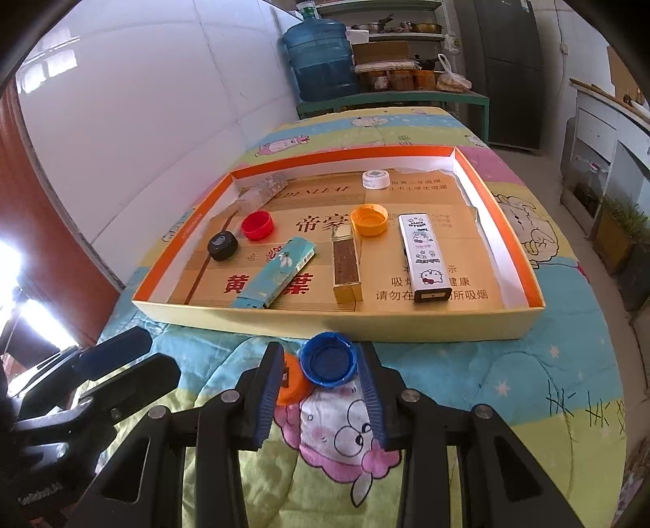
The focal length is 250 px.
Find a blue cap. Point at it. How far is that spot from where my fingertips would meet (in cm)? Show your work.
Where the fingertips would meet: pixel (324, 352), depth ≈ 12.9 cm
Blue cap: pixel (328, 363), depth ≈ 13.5 cm
Forward = object depth − fingertip depth = 13.5 − 12.9 = 0.6 cm
Right of the fingertips ≈ 0.2 cm
Down from the fingertips ≈ 0.8 cm
Total distance = √(forward² + right² + down²) = √(0.6² + 0.2² + 0.8²) = 1.0 cm
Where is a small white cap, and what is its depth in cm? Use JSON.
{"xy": [376, 178], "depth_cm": 24.0}
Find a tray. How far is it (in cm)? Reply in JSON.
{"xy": [467, 264], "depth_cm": 16.2}
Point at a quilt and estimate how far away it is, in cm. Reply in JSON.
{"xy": [508, 365], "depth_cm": 11.0}
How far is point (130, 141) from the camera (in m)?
0.232
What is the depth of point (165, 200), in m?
0.318
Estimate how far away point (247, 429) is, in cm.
6.6
